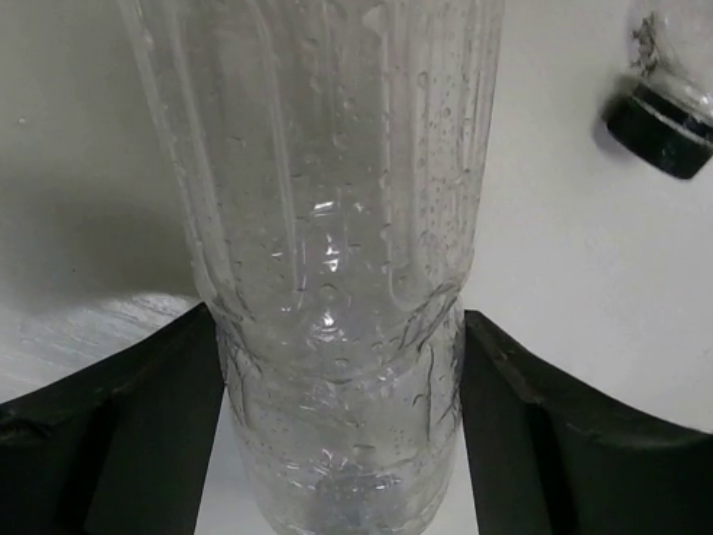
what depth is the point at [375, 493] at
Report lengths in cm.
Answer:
14.3 centimeters
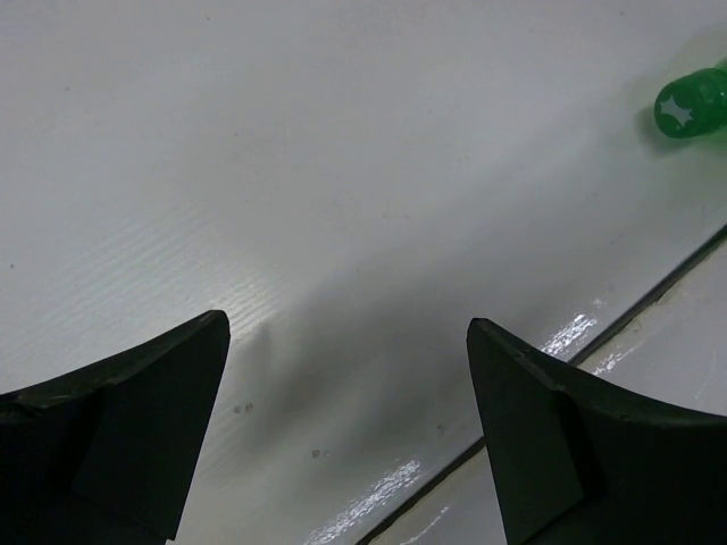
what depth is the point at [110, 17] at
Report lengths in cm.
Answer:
22.4 centimeters
